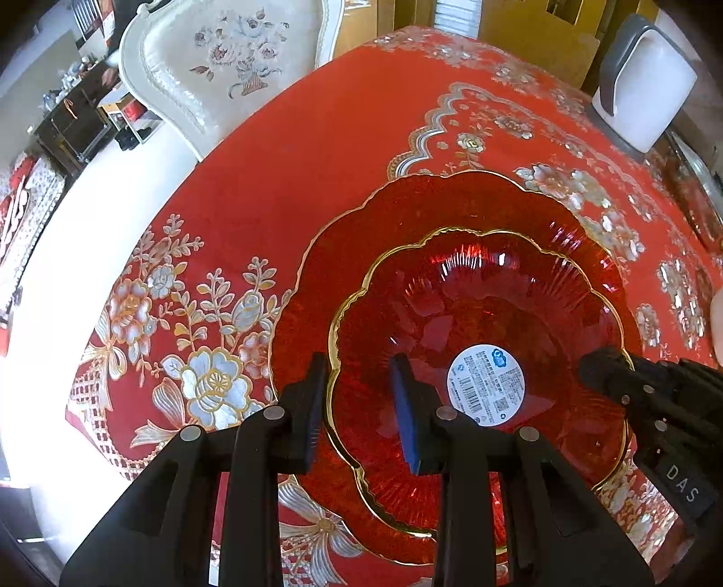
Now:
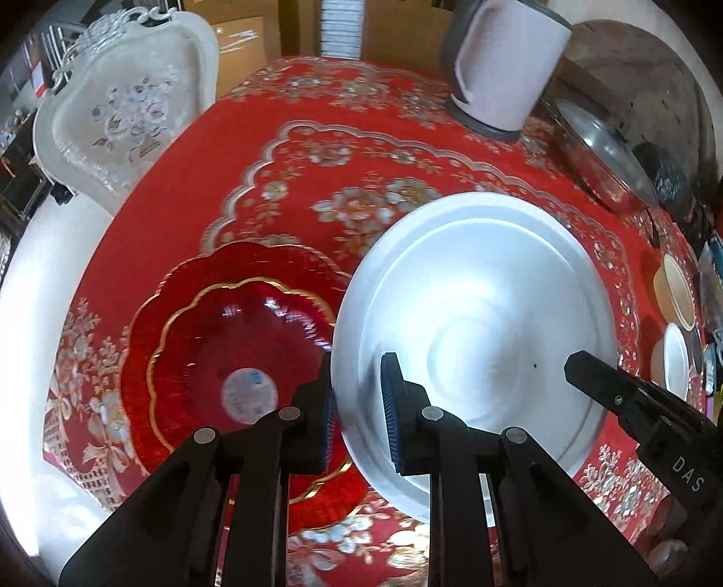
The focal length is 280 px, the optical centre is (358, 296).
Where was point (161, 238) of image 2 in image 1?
[322, 157]
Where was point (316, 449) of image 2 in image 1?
on the gripper
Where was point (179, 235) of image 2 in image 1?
[351, 158]
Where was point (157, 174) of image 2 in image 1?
[301, 94]
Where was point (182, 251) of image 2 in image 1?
[359, 177]
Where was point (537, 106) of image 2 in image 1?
[659, 134]
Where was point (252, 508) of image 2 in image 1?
on the gripper
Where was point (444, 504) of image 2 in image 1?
on the gripper
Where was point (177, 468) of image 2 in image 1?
on the gripper
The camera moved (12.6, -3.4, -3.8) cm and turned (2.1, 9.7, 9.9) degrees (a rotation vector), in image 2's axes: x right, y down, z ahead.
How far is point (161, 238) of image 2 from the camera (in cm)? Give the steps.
Match in image 1: (322, 157)
Lens distortion: too large to triangulate
Depth ≈ 23.8 cm
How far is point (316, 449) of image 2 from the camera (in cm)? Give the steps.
Match in image 1: it moves with the camera, so can't triangulate
Depth ≈ 6.8 cm
